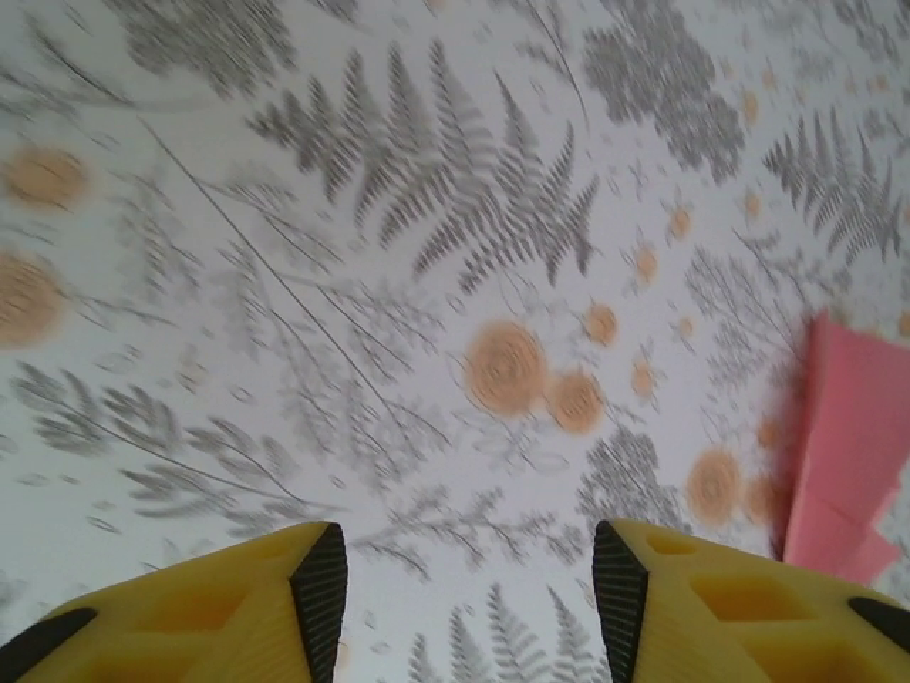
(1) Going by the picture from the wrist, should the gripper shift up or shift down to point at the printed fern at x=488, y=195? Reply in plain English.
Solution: The gripper should go up.
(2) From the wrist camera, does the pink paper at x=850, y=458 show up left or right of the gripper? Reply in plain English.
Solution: Right.
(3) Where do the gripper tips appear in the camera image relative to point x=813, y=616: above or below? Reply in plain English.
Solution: In the camera image, the gripper tips are above point x=813, y=616.
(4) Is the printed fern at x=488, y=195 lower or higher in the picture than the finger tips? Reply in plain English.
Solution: In the picture, the printed fern at x=488, y=195 appears higher than the finger tips.
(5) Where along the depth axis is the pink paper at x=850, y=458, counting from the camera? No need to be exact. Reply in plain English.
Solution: Maybe 32 centimetres.
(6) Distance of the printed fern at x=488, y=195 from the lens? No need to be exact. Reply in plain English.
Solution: The camera is 24 centimetres from the printed fern at x=488, y=195.
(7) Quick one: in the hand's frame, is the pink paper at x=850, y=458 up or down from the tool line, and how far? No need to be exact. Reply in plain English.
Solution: For the arm to point straight at the pink paper at x=850, y=458, its up/down shift in gripper coordinates is 13 centimetres down.
